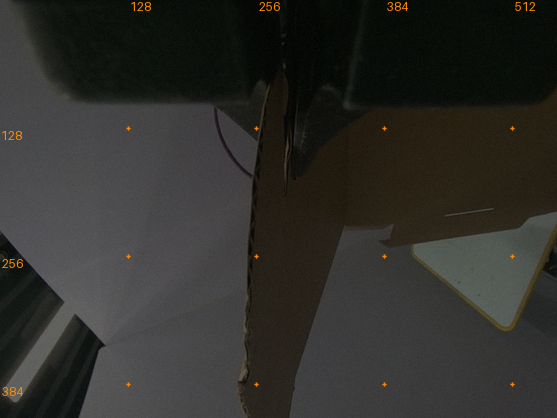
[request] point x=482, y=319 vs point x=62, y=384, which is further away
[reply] Probably point x=62, y=384.
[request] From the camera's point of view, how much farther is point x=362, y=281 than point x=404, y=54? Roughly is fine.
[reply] That's about 79 cm.
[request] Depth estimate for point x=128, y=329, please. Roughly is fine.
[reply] Around 88 cm.
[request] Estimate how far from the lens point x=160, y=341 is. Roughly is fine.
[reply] That's 84 cm.
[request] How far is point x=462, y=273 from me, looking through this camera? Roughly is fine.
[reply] 62 cm or so.
